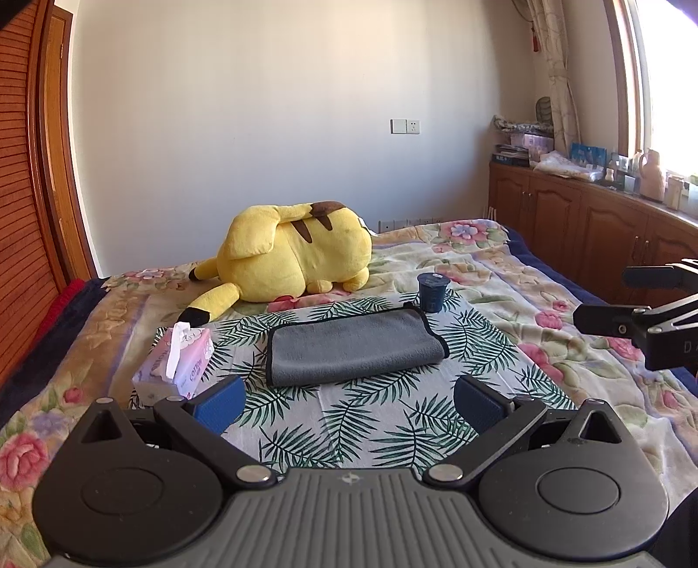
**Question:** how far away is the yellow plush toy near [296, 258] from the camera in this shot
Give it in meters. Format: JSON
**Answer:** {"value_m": 0.735}

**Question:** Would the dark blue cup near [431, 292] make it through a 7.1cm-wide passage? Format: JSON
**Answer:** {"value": true}

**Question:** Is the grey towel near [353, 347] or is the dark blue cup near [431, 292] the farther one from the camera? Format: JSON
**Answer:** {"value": "dark blue cup"}

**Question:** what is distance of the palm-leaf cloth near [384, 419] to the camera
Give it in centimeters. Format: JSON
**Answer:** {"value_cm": 40.4}

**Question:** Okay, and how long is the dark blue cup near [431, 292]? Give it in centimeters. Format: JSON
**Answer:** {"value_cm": 8.1}

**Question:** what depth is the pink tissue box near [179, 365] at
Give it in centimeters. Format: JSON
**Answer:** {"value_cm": 42.8}

